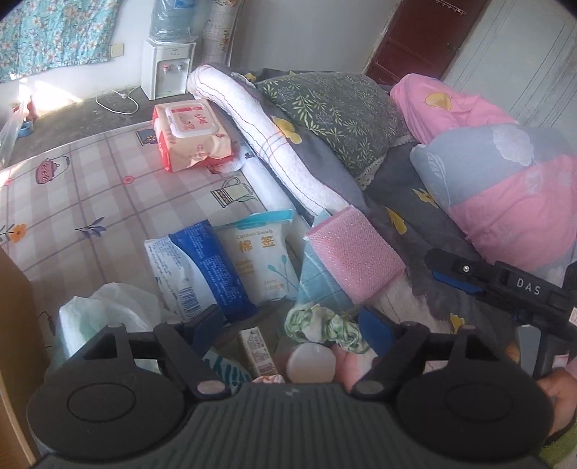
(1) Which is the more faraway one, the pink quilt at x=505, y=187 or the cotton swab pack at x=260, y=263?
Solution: the pink quilt
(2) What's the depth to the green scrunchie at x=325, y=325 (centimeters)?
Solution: 24.2 centimeters
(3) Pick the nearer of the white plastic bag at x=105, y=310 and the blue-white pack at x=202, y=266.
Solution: the white plastic bag
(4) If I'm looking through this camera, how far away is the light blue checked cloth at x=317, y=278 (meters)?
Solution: 0.316 meters
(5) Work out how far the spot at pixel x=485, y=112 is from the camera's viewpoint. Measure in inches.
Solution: 20.4 inches
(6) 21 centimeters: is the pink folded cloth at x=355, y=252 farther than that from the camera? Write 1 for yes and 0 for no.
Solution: 1
